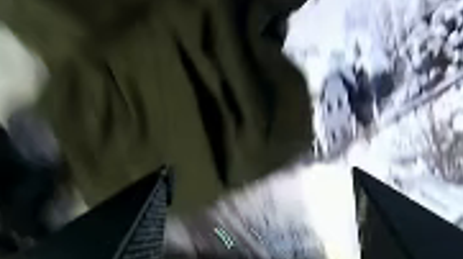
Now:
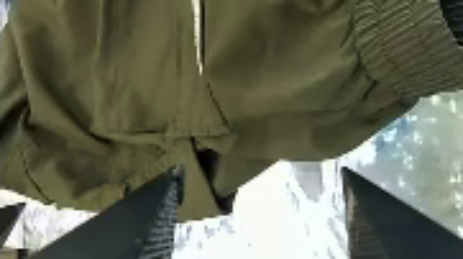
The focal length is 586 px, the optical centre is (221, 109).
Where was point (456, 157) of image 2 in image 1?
out of view
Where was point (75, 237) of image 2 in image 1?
on the gripper
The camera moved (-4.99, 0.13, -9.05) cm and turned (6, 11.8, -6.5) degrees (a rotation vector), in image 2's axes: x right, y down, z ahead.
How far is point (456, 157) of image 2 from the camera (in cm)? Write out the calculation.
Same point in image 1: out of view, so can't triangulate
Estimated depth ~ 30.0 cm
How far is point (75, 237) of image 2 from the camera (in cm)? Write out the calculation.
Same point in image 1: it moves with the camera, so can't triangulate
Estimated depth ~ 12.4 cm
